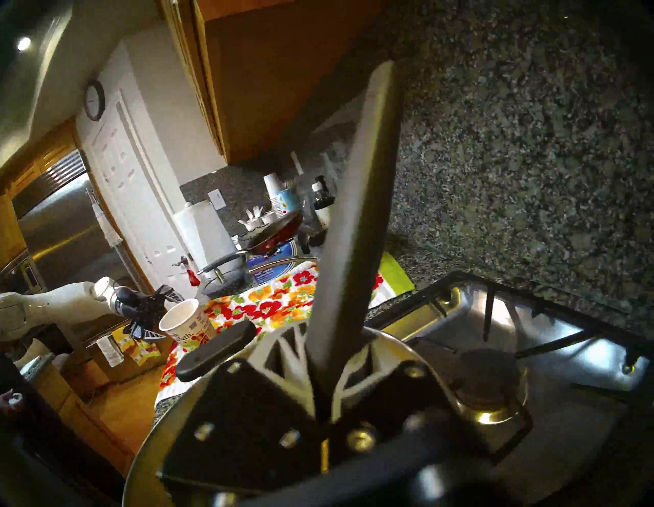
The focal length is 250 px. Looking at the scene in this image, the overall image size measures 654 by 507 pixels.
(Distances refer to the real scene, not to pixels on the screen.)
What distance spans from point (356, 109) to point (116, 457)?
2.033 meters

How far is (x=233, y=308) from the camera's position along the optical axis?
63.2 cm

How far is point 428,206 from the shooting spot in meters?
0.478

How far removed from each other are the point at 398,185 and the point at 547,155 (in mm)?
313

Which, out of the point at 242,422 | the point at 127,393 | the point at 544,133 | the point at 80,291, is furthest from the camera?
the point at 127,393

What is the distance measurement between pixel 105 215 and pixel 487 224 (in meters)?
2.523

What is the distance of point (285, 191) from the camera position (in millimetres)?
1006

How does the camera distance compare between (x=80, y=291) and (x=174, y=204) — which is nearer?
(x=80, y=291)

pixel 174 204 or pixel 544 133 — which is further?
pixel 174 204

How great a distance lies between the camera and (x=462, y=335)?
0.303 m

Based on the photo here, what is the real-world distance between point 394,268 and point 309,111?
1.961 ft

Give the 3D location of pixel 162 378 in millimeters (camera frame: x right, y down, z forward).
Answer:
(-319, 254, 447)

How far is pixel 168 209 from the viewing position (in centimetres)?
153.2

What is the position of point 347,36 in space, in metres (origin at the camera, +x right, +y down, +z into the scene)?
(0.045, -0.398, 0.407)

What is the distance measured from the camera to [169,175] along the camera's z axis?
4.606ft

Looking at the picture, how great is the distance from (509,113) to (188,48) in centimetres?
48.6

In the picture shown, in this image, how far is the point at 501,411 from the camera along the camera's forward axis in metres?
0.194

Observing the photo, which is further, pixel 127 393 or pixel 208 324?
pixel 127 393

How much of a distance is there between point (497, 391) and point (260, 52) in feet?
1.800

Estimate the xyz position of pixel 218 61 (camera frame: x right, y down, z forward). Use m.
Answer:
(-0.159, -0.290, 0.335)

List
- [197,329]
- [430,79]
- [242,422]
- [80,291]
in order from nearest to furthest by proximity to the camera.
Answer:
[242,422] → [430,79] → [197,329] → [80,291]

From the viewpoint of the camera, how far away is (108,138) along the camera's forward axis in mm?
1472

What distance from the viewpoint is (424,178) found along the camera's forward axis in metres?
0.451
